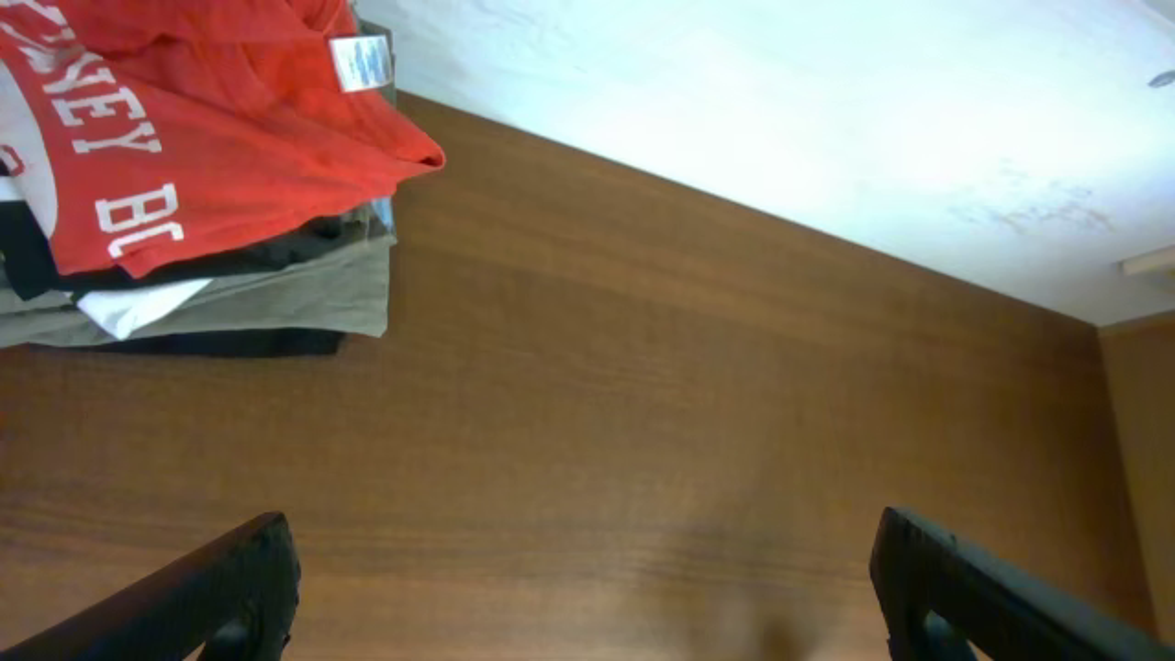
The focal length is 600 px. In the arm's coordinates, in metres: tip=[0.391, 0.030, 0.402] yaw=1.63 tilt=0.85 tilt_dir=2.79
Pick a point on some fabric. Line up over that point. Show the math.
Fabric: at (177, 109)
Where the gripper would land: (366, 523)
Gap right in the image ≈ -0.151 m
Gap up in the image ≈ 0.247 m
Image right, in the arm's axes = (cos(yaw), sin(yaw)) = (cos(1.63), sin(1.63)) = (-0.059, 0.998)
Image up, in the arm's axes = (-sin(yaw), cos(yaw)) = (-0.998, -0.059)
Move = gap right * image right + gap up * image up = -0.151 * (-0.059, 0.998) + 0.247 * (-0.998, -0.059) = (-0.238, -0.165) m
Target = tip + move = (0.391, 0.030) + (-0.238, -0.165) = (0.153, -0.135) m
Distance to move = sqrt((-0.238)^2 + (-0.165)^2) = 0.290 m
Lined up already (within 0.02 m)? 0.290 >= 0.02, so no
